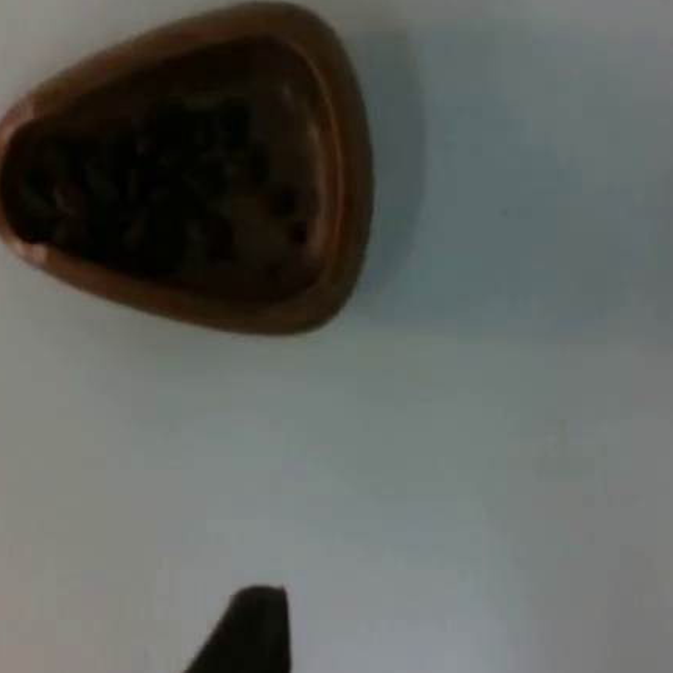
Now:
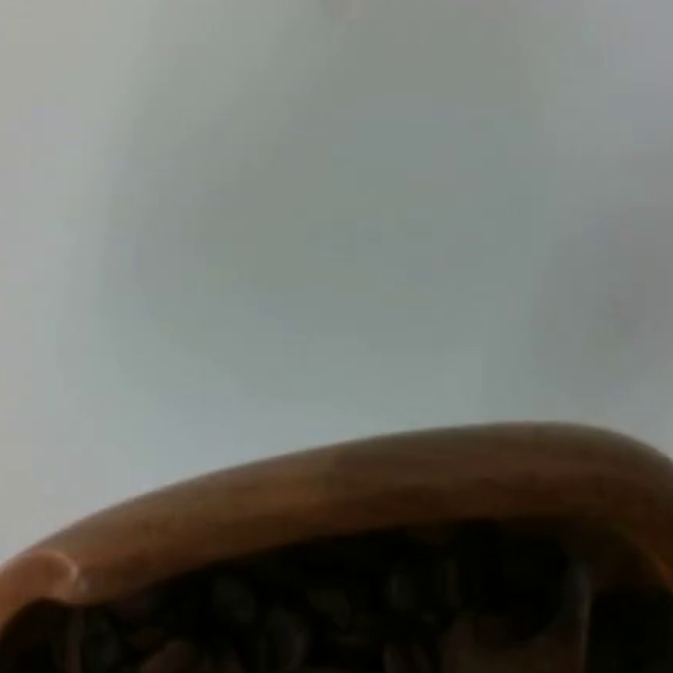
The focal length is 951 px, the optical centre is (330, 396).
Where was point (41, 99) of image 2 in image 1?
out of view
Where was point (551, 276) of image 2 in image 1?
[461, 51]
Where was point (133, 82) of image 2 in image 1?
out of view
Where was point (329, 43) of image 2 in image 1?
out of view
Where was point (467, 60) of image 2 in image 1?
out of view
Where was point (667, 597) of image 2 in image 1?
on the gripper
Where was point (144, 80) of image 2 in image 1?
out of view
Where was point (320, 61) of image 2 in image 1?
out of view
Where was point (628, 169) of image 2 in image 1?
out of view
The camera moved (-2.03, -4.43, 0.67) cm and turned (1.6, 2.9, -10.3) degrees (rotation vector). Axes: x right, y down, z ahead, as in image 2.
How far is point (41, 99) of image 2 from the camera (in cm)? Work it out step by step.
Same point in image 1: out of view, so can't triangulate
Depth ≈ 23.5 cm
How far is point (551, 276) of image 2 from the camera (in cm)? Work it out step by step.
Same point in image 1: (461, 51)
Lens distortion: small
With the camera's turn undone = (461, 51) rotated by (-1.6, -2.9, 10.3) degrees = (468, 107)
Disparity in y = 107 - 276 = -169 px
Pixels from centre = 107 - 396 = -289 px
Depth = (focal length * move down - pixels from centre * move ahead) / disparity = (951 * (-4.43) - (-289) * 0.67) / (-169) = (-4212.93 - (-193.63)) / (-169) = -4019.3 / (-169) = 23.8 cm
